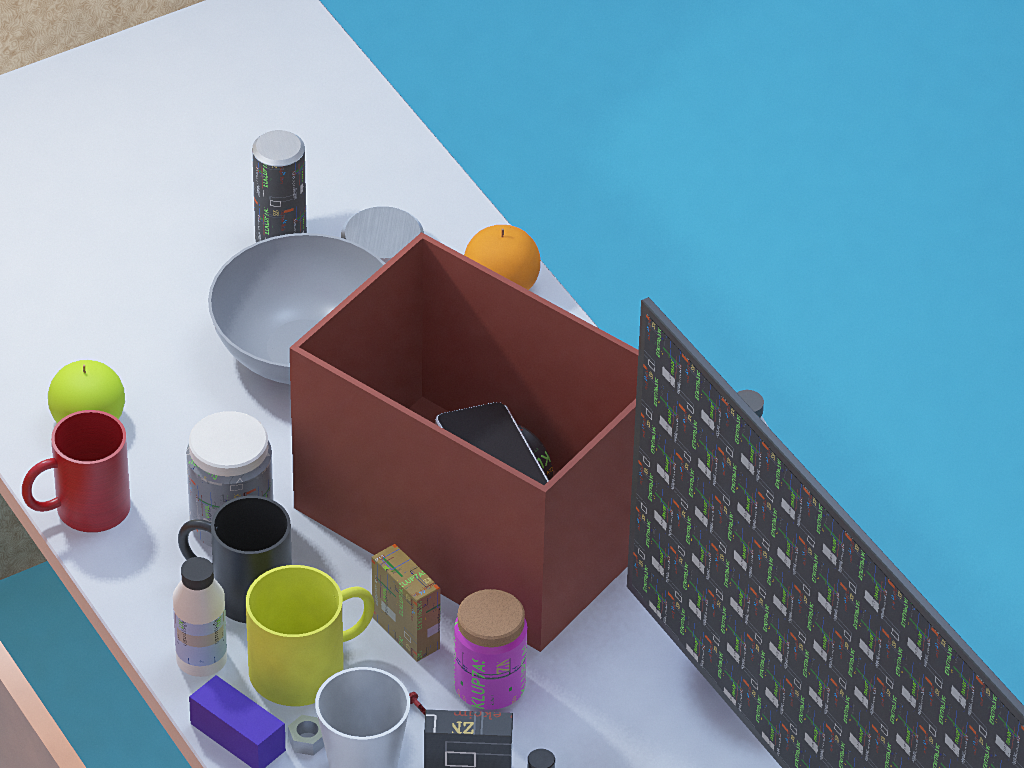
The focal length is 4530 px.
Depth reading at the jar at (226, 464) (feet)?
Its depth is about 14.0 ft.

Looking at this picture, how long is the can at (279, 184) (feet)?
Somewhere around 0.4 ft.

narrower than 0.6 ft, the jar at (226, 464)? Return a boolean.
true

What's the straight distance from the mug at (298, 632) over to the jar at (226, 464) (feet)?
The distance is about 0.6 ft.

